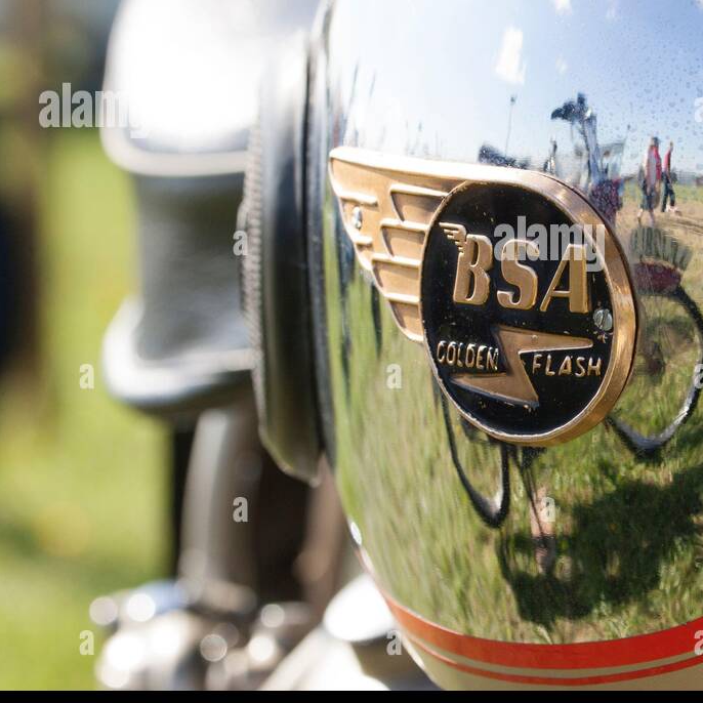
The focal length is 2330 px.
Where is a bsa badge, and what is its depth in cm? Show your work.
Position in the image: (496, 288)
Edges: (349, 149), (611, 405)
Span in the image = sqrt((611 - 349)^2 + (405 - 149)^2) = 366 px
Physical span ≈ 9.5 cm
Distance = focal length * physical span / span in the image = 2330 * 9.5 / 366 = 60.5 cm
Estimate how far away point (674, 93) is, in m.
0.601
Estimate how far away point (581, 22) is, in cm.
60.7
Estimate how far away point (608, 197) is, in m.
0.600
